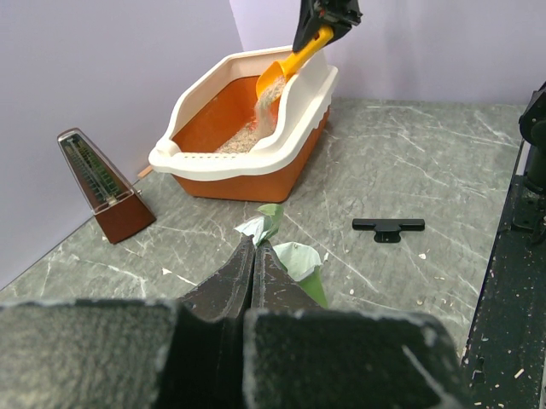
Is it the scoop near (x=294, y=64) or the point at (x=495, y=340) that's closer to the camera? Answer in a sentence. Looking at the scoop near (x=294, y=64) and the point at (x=495, y=340), what sits nearer the lens is the point at (x=495, y=340).
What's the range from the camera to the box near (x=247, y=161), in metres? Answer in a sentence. Looking through the camera, the box near (x=247, y=161) is about 0.510 metres away.
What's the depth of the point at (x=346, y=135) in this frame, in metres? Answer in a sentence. The camera is separated from the point at (x=346, y=135) by 0.707 metres.
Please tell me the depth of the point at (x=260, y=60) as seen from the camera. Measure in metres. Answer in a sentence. The depth of the point at (x=260, y=60) is 0.757 metres.
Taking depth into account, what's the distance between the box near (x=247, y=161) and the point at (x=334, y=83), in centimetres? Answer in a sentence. The segment joining the box near (x=247, y=161) and the point at (x=334, y=83) has a length of 29.6 centimetres.
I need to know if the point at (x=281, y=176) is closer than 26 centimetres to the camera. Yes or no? no
